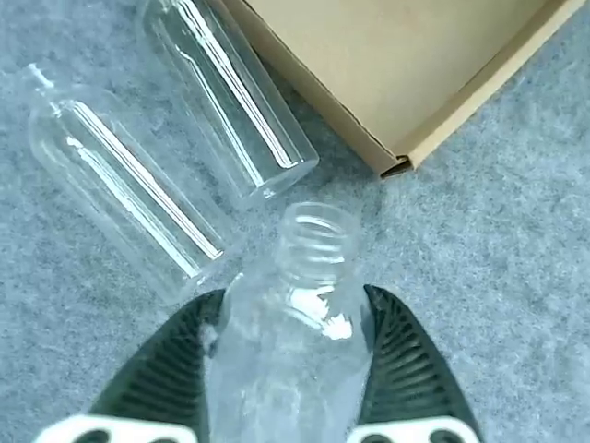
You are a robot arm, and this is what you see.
point-to-point distance the surface at (403, 270)–the surface at (5, 257) - 18 centimetres
dist the surface at (194, 241) to the surface at (232, 71) - 7 centimetres
lens-to-surface at (5, 257) distance - 19 centimetres
